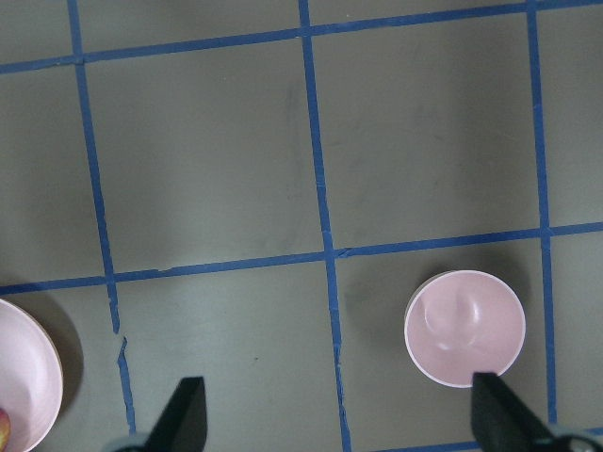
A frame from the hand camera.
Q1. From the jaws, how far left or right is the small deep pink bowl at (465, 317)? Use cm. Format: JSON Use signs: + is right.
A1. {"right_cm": 16.3}

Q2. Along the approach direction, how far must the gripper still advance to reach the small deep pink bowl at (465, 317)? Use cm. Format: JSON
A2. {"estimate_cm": 31.3}

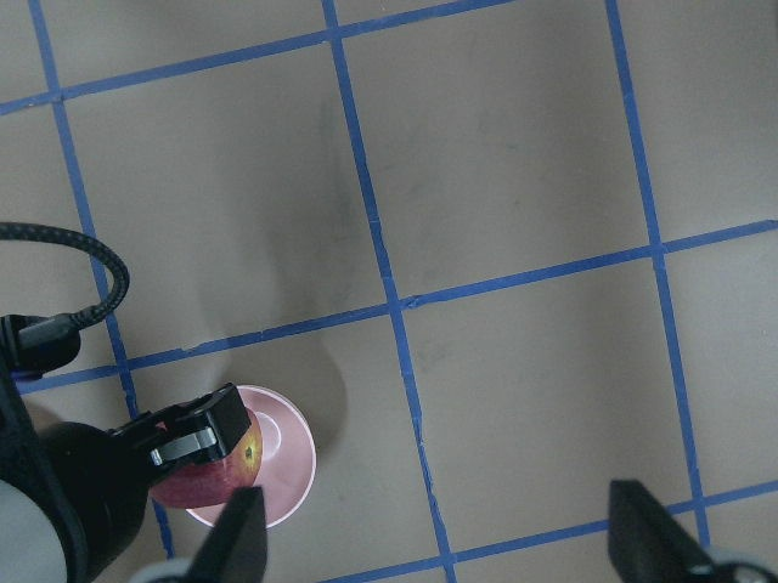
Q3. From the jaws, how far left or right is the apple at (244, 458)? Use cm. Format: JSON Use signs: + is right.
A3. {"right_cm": -11.1}

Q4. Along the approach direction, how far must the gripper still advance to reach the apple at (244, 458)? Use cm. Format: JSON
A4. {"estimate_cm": 20.5}

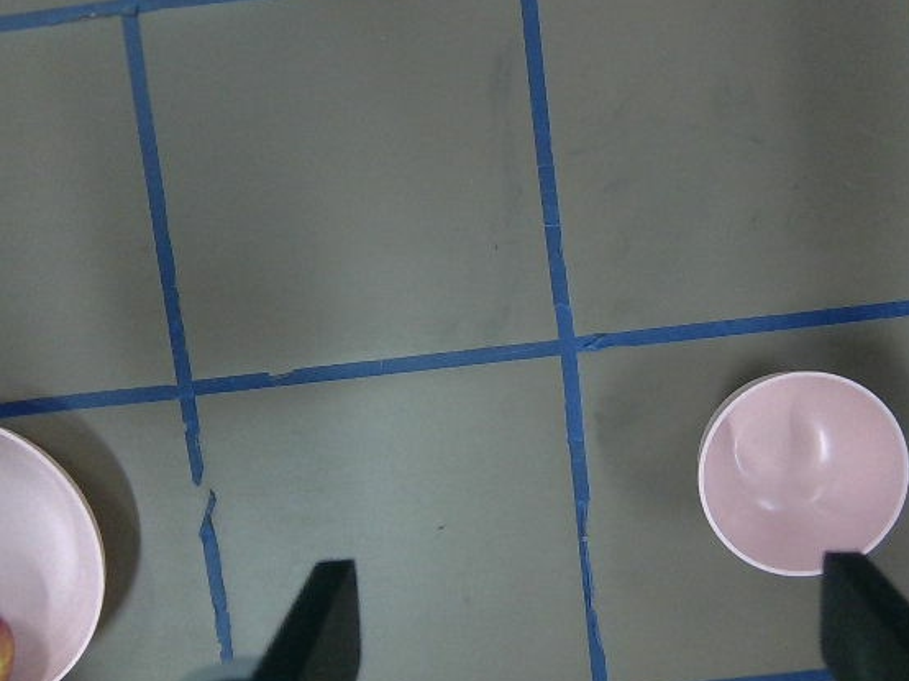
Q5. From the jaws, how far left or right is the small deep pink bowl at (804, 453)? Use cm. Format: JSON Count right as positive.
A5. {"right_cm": 15.9}

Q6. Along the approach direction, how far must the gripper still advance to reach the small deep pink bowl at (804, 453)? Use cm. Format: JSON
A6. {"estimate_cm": 31.3}

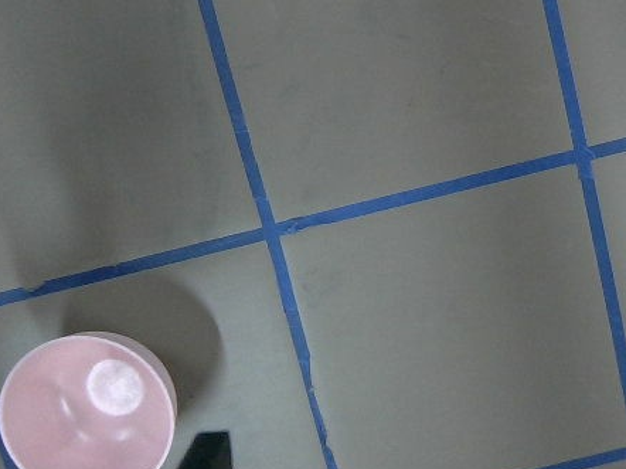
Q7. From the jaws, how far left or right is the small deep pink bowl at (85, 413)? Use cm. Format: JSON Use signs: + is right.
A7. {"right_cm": -24.0}

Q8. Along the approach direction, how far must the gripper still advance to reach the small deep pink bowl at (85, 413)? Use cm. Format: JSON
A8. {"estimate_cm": 32.7}

